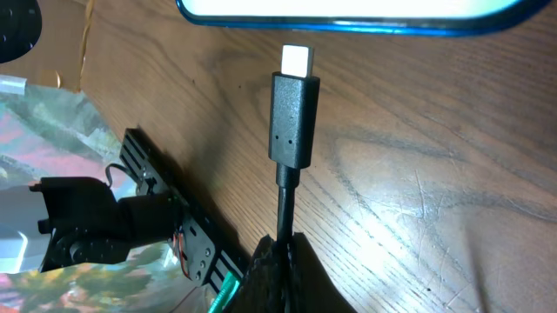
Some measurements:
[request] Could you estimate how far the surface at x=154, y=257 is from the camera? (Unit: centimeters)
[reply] ~130.2 centimetres.
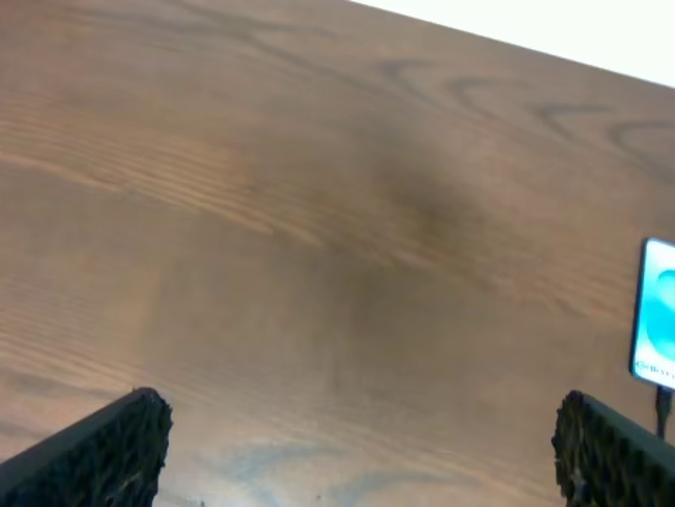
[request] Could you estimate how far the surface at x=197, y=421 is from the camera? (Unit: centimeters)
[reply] ~40.6 centimetres.
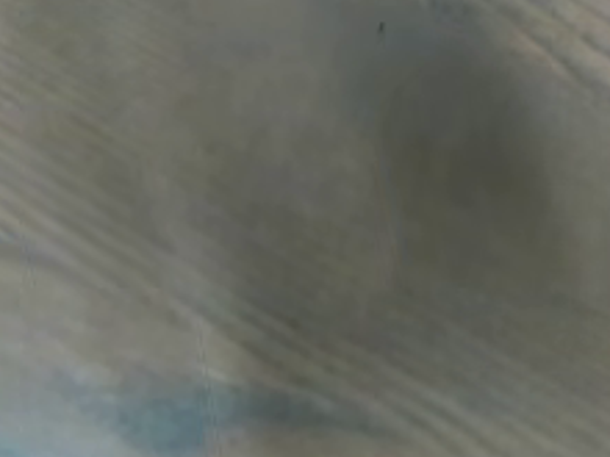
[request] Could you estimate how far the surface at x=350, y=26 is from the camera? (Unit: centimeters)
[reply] ~39.7 centimetres.
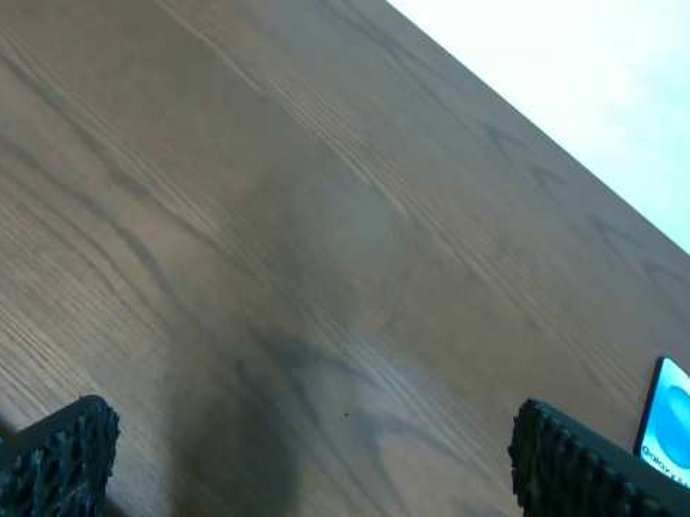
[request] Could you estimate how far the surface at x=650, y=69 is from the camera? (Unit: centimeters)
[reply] ~61.9 centimetres.
